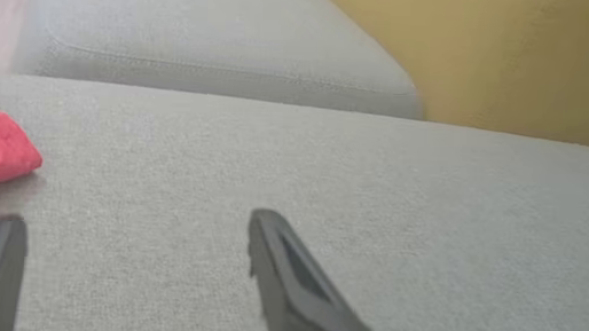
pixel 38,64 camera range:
63 centimeters
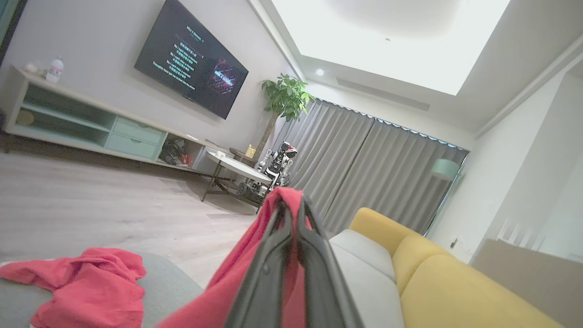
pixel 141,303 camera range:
36 centimeters
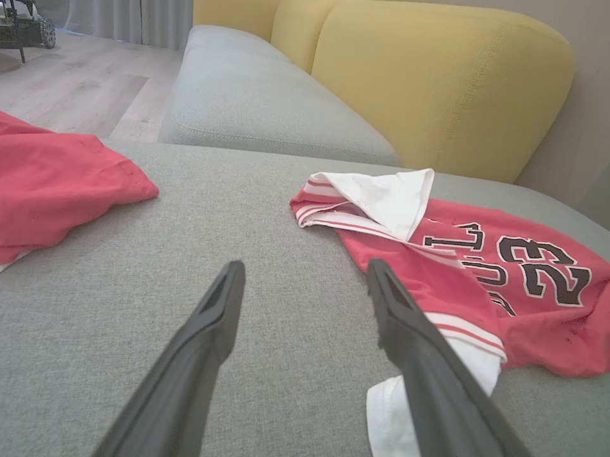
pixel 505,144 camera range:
70 centimeters
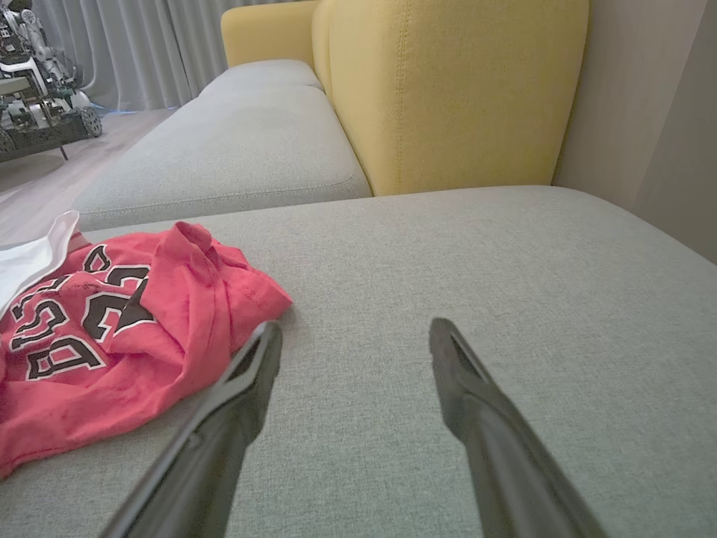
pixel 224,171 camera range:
63 centimeters
